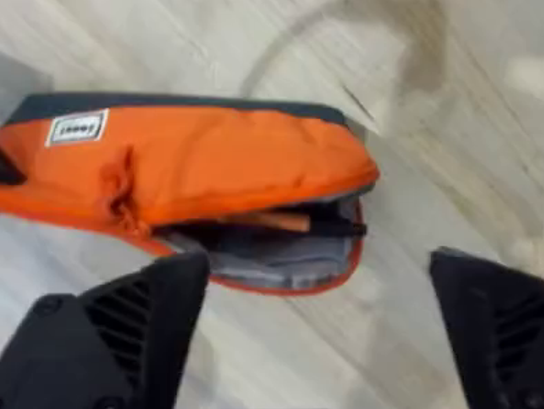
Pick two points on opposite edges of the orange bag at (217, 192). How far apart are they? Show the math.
True size: about 18.6 cm
Edges: (27, 180), (357, 202)
Size in the image = sqrt((357 - 27)^2 + (202 - 180)^2) = 331 px
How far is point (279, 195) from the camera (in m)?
0.245
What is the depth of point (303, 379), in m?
0.391
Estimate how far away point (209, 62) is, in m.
0.308
